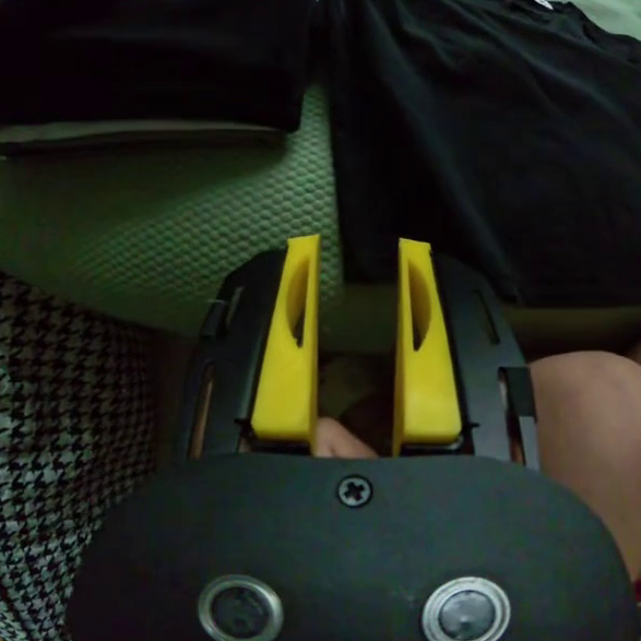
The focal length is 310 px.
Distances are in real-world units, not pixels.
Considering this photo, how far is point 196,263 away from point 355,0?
0.331 m

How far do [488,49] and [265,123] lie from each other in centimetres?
28.8

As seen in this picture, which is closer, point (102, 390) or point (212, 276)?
point (212, 276)

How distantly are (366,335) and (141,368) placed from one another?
63.8cm

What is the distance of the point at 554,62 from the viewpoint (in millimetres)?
232

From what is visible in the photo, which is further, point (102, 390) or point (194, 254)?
point (102, 390)

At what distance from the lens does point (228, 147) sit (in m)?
0.249

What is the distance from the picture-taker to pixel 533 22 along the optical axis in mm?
252

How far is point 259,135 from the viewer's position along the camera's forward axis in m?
0.244

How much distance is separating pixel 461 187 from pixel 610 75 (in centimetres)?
41.3

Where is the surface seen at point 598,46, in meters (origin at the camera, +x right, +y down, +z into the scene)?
(0.491, -0.463, 0.243)

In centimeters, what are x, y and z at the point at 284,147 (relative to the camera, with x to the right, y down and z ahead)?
(-3.6, -15.2, 24.7)

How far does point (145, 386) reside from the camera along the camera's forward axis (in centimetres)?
71.6

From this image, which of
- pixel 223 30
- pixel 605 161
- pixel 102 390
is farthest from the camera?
pixel 102 390

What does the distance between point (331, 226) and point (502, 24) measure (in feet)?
1.271

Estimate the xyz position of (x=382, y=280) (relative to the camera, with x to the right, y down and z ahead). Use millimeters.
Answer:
(51, -33, 249)

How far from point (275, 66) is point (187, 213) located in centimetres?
15.1

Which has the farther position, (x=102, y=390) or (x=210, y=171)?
(x=102, y=390)

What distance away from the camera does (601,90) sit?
0.757ft

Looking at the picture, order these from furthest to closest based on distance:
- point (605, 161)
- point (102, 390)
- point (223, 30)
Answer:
point (102, 390) → point (605, 161) → point (223, 30)

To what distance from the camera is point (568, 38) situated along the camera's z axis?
0.747ft

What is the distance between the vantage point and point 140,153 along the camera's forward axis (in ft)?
0.807

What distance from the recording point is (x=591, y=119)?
0.758ft
